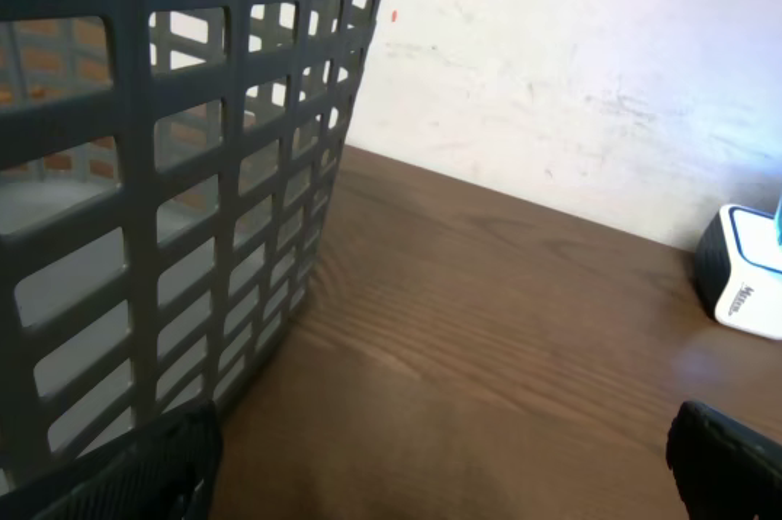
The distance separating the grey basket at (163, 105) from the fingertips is 9.4 cm.
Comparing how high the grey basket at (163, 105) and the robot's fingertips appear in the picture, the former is higher.
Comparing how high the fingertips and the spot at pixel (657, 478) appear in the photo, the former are higher.
